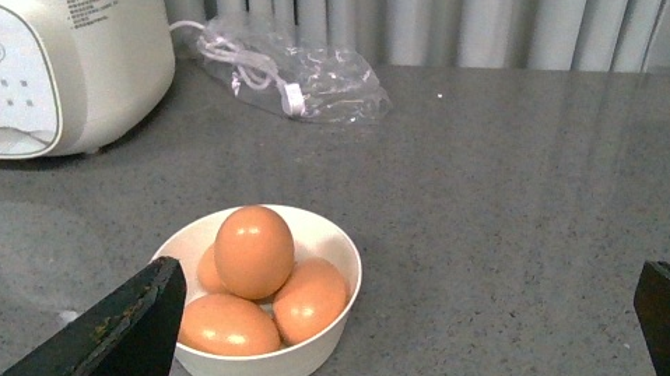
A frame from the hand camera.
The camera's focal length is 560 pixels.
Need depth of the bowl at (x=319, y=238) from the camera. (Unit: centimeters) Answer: 34.8cm
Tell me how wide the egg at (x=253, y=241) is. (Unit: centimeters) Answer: 4.1cm
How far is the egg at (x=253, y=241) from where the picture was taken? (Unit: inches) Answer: 11.5in
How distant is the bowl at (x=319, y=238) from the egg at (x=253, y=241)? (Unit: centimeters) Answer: 6.5cm
